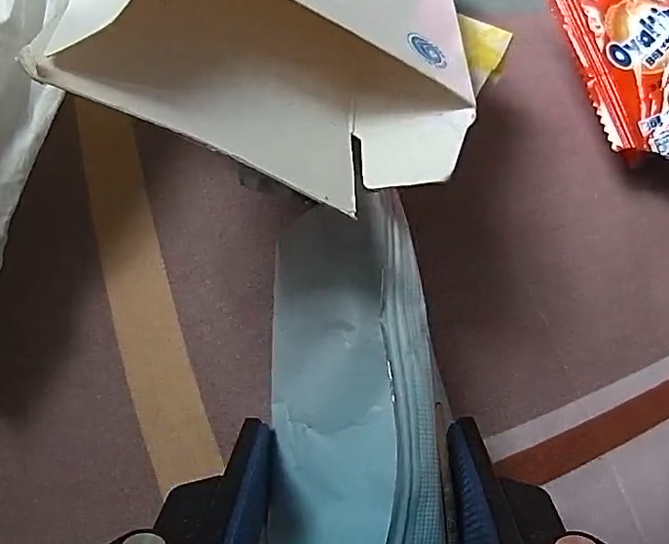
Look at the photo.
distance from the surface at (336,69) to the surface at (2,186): 7 centimeters.
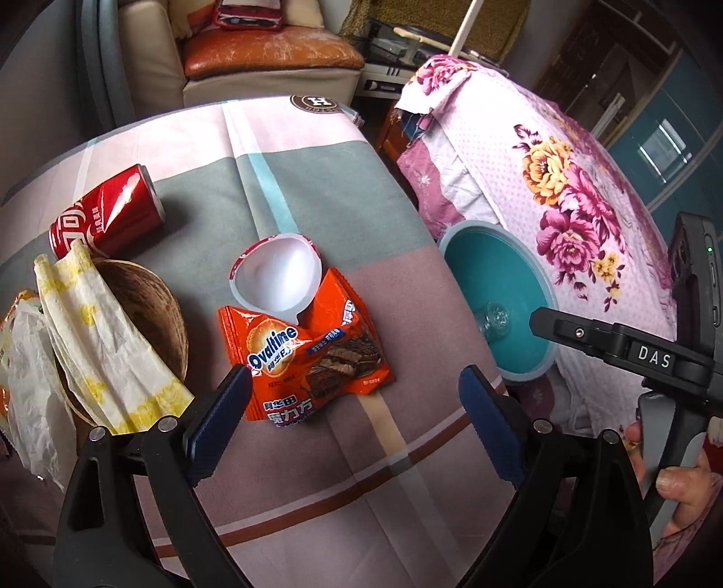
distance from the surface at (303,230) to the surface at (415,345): 12 centimeters.
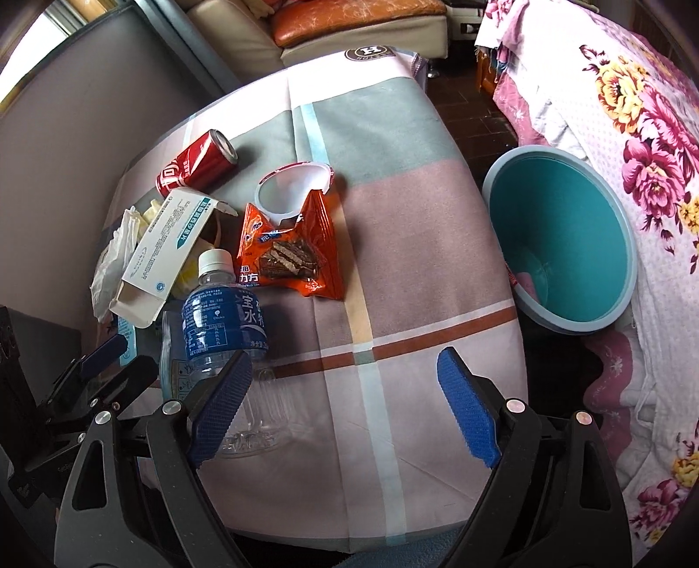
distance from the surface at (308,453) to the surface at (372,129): 30 centimeters.
